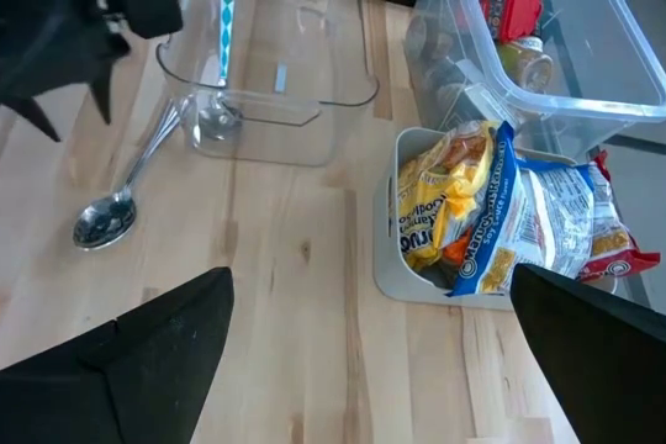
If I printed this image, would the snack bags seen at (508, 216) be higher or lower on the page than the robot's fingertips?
In the image, the snack bags seen at (508, 216) appears higher than the robot's fingertips.

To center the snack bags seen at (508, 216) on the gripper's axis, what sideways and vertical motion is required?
To center the snack bags seen at (508, 216) on the tool axis, the gripper moves 109 mm to the right and 44 mm down.

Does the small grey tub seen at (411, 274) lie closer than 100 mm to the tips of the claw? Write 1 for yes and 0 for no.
0

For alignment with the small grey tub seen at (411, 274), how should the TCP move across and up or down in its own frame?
It's 40 mm to the right and 89 mm down.

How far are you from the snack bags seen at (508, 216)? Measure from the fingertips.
213 mm, roughly.

